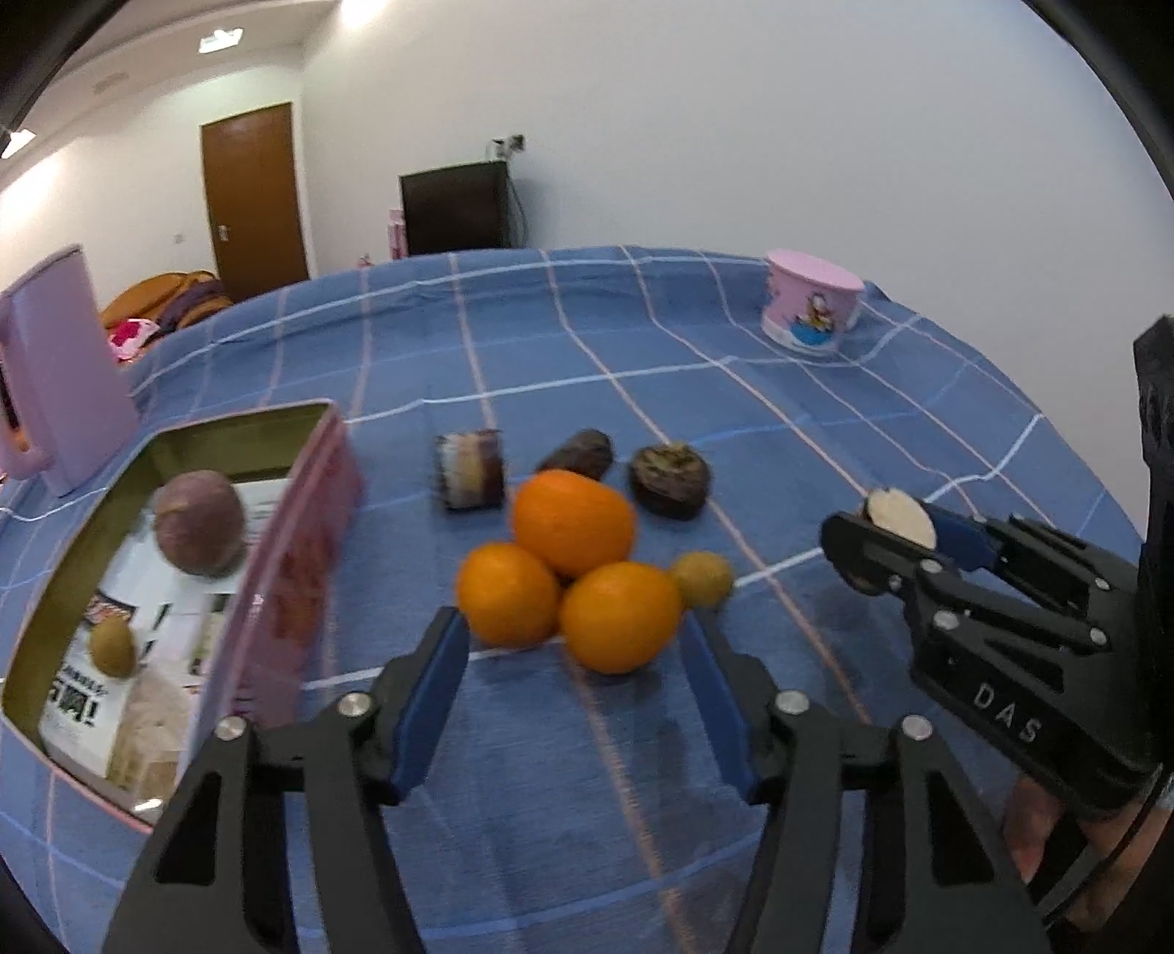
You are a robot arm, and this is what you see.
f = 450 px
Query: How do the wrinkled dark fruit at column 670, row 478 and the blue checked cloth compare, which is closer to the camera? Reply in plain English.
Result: Closer: the blue checked cloth
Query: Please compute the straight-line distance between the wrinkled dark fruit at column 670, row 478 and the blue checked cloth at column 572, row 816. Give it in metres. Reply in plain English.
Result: Close to 0.140 metres.
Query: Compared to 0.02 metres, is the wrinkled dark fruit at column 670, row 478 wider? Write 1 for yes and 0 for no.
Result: 1
